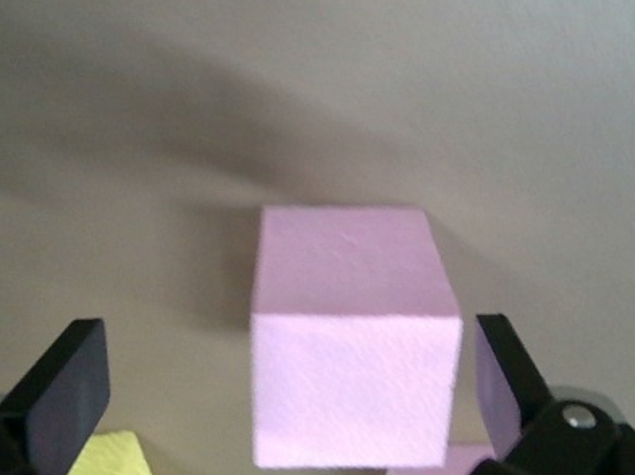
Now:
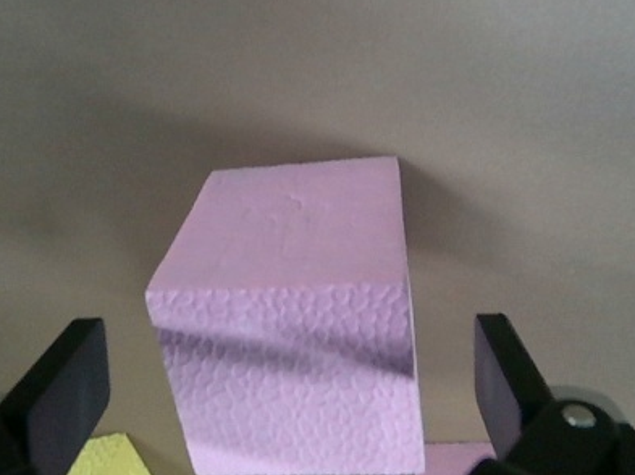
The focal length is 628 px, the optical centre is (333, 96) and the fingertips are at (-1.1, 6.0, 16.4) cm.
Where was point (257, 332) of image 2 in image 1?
[341, 350]
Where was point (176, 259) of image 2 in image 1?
[270, 288]
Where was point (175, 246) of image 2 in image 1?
[262, 276]
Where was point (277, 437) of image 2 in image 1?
[333, 434]
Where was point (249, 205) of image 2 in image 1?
[312, 244]
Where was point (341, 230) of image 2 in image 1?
[397, 271]
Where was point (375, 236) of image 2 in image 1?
[425, 278]
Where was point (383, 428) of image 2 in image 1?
[419, 430]
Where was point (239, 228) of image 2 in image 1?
[312, 264]
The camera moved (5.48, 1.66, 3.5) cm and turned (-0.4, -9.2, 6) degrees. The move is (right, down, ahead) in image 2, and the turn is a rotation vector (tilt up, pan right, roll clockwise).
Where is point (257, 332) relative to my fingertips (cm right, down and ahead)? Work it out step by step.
Same point in image 1: (341, 350)
Lens distortion: small
Without the rotation = (341, 350) rotated by (0.4, 9.2, -6) degrees = (470, 342)
Disparity in x = 470 - 257 = 213 px
Pixels from centre = 470 - 333 = 137 px
Depth = (focal length × move right - pixels from centre × move ahead) / disparity = (628 × 5.48 - 137 × 3.5) / 213 = (3441.44 - 479.5) / 213 = 2961.94 / 213 = 13.9 cm
Right of the camera = (x - centre x) × depth / focal length = (257 - 333) × 13.9 / 628 = -1.7 cm
Down from the camera = (y - centre y) × depth / focal length = (332 - 96) × 13.9 / 628 = 5.2 cm
From the fingertips = (right, down, depth) - fingertips = (-1.7, 5.2, 13.9) - (-1.1, 6.0, 16.4) = (-0.6, -0.8, -2.5) cm
Between the fingers? yes
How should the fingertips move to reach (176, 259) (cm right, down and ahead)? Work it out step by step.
Same point in image 1: (270, 288)
Lens distortion: small
Without the rotation = (270, 288) rotated by (0.4, 9.2, -6) degrees = (391, 283)
Disparity in x = 391 - 176 = 215 px
Pixels from centre = 391 - 333 = 58 px
Depth = (focal length × move right - pixels from centre × move ahead) / disparity = (628 × 5.48 - 58 × 3.5) / 215 = (3441.44 - 203) / 215 = 3238.44 / 215 = 15.1 cm
Right of the camera = (x - centre x) × depth / focal length = (176 - 333) × 15.1 / 628 = -3.8 cm
Down from the camera = (y - centre y) × depth / focal length = (259 - 96) × 15.1 / 628 = 3.9 cm
From the fingertips = (right, down, depth) - fingertips = (-3.8, 3.9, 15.1) - (-1.1, 6.0, 16.4) = (-2.7, -2.1, -1.3) cm
Between the fingers? no
